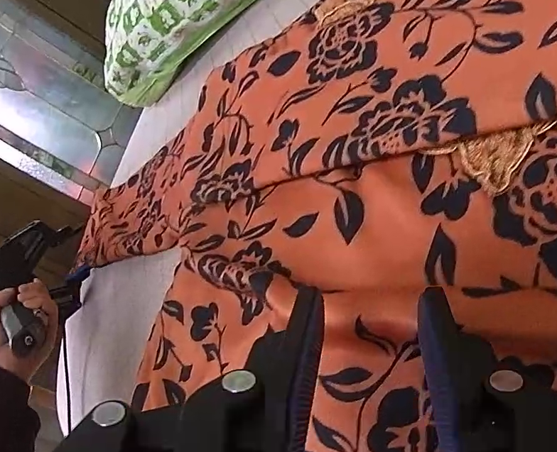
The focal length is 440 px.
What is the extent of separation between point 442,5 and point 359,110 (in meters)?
0.081

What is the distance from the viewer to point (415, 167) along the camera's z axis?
0.640ft

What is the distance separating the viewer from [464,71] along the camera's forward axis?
0.183 meters

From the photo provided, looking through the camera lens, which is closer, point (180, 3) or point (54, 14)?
point (180, 3)

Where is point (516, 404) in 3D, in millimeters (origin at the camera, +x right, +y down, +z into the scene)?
(39, 32, 62)

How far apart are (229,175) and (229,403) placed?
24.9 cm

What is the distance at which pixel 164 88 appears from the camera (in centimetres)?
63.3

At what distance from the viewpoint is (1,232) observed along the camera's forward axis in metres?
0.868

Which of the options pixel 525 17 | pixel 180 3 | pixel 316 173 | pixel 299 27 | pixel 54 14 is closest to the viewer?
pixel 525 17

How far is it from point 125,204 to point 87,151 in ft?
1.876

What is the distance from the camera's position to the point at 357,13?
0.275 m

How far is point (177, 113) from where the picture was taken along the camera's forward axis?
556 millimetres

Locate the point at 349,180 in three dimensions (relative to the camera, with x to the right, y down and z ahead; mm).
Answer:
(37, -24, 224)

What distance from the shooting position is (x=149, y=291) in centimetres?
37.9

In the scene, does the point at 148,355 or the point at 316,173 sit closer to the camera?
the point at 316,173

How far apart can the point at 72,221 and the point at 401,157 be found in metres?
0.952

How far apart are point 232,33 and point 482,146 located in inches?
17.26

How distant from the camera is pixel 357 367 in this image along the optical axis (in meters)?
0.167

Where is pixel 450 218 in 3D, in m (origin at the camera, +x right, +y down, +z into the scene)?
(0.070, -0.002, 0.169)

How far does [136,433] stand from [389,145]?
17.0cm

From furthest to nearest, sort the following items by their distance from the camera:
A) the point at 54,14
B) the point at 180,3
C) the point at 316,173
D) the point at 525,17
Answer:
the point at 54,14, the point at 180,3, the point at 316,173, the point at 525,17

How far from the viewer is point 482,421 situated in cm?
6.6
